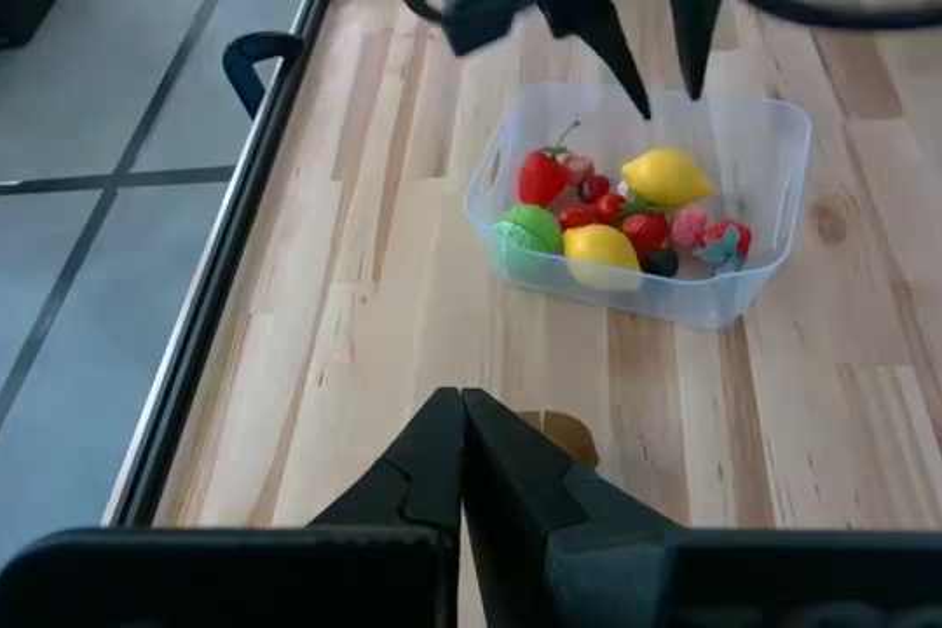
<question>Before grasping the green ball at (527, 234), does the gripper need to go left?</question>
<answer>no</answer>
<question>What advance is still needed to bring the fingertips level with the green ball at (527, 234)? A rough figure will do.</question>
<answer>31 cm</answer>
